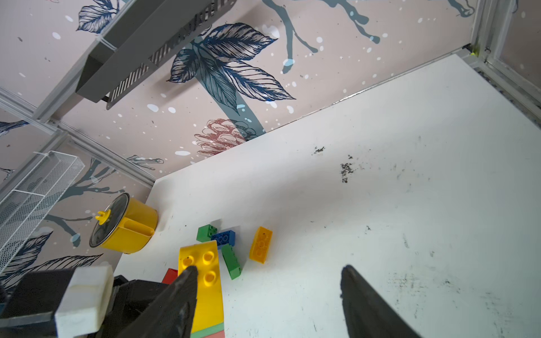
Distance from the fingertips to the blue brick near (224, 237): 401 mm.
